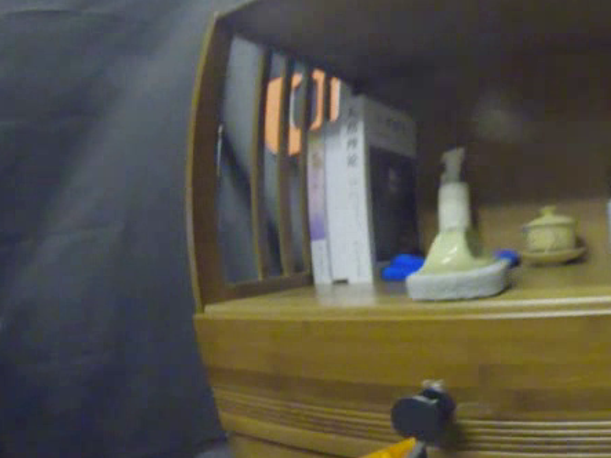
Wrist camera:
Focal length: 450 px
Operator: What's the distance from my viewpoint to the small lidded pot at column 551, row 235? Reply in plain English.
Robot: About 47.9 cm from the camera.
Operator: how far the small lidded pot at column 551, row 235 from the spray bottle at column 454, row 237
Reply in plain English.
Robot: I get 23.0 cm.
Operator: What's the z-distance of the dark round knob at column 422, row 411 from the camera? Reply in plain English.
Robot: Close to 25.0 cm.
